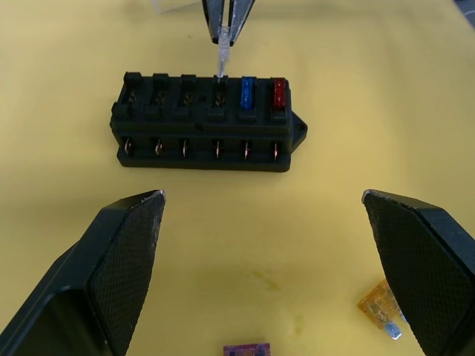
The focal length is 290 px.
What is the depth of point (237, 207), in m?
0.15
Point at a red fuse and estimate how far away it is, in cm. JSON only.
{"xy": [279, 81], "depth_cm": 14.7}
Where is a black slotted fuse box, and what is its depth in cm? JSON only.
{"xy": [185, 122], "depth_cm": 14.2}
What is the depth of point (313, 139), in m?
0.17
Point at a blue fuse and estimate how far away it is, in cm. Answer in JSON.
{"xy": [248, 81], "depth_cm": 14.8}
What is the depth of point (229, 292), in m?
0.12
